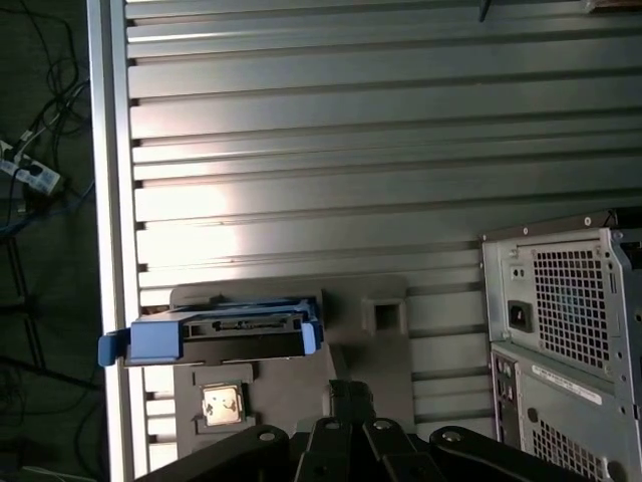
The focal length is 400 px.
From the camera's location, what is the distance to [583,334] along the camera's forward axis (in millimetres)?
257

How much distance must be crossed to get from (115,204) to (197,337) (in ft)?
0.736

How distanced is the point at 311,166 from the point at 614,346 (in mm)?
272

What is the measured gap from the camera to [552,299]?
291 millimetres

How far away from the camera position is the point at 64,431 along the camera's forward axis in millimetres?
1183

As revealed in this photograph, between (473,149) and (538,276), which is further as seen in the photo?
(473,149)

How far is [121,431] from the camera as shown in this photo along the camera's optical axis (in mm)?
366

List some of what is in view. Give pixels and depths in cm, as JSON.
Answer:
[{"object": "grey holder", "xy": [391, 375], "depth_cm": 36.8}, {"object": "computer case", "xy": [562, 321], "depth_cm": 27.9}, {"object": "disk", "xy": [216, 336], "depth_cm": 21.9}, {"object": "tabletop", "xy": [302, 151], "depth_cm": 38.1}]

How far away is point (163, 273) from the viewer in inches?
14.75

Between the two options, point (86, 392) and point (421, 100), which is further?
point (86, 392)

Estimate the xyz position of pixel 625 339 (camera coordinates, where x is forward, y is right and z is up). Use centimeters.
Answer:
(20.4, 15.8, -4.9)

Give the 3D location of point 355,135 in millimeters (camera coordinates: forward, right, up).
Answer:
(382, 33, 107)

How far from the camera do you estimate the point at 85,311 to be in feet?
3.910

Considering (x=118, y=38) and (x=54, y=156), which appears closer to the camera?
(x=118, y=38)

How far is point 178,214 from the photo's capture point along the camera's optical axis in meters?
0.377

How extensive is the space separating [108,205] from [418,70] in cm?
32.6

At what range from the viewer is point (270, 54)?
1.261 ft

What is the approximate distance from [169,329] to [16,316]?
50.23 inches
